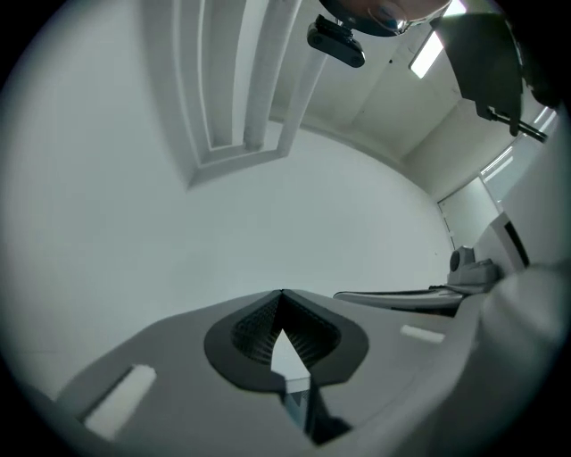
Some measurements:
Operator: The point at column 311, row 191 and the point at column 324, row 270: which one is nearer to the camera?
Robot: the point at column 324, row 270
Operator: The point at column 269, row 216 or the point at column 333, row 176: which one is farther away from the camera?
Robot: the point at column 333, row 176
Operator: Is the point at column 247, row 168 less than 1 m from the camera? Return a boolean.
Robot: true
